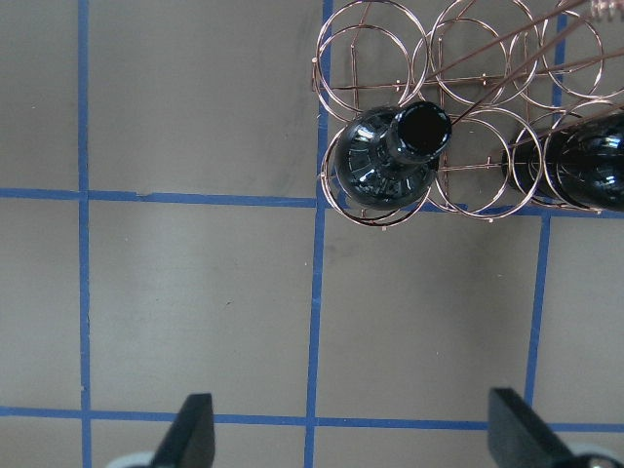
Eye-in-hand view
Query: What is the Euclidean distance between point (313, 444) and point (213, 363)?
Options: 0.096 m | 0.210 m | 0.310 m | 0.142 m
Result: 0.142 m
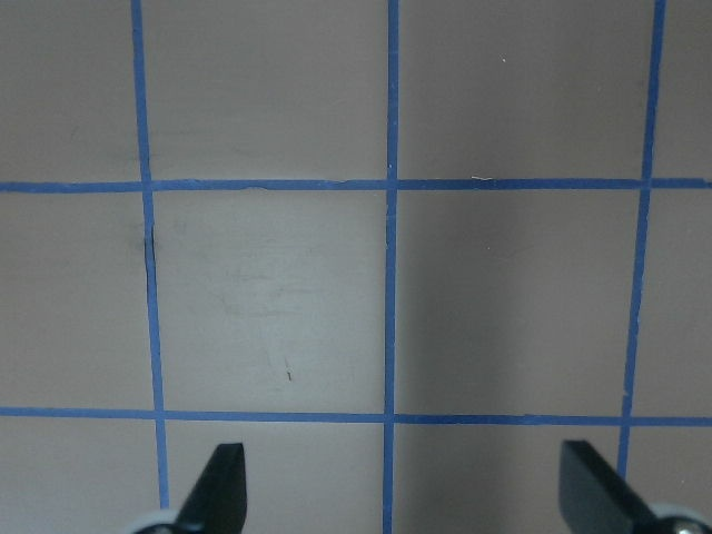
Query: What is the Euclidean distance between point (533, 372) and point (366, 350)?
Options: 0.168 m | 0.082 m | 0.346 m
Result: 0.168 m
